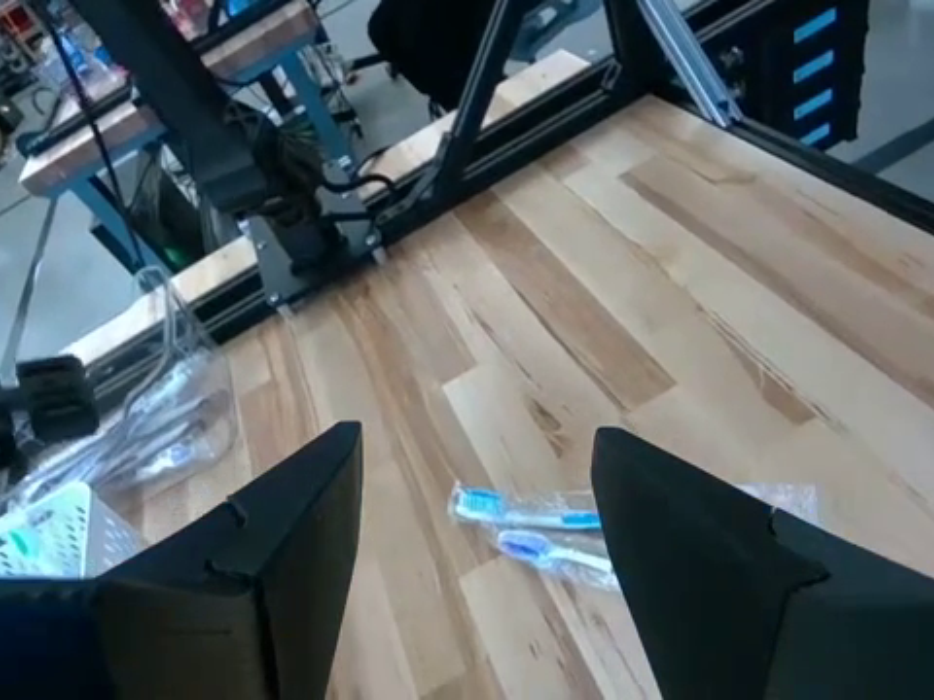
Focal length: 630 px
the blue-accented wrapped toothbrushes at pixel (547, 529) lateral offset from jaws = Right 6cm
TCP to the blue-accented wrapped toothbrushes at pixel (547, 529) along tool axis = 21cm
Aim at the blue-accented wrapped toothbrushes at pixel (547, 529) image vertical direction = Down
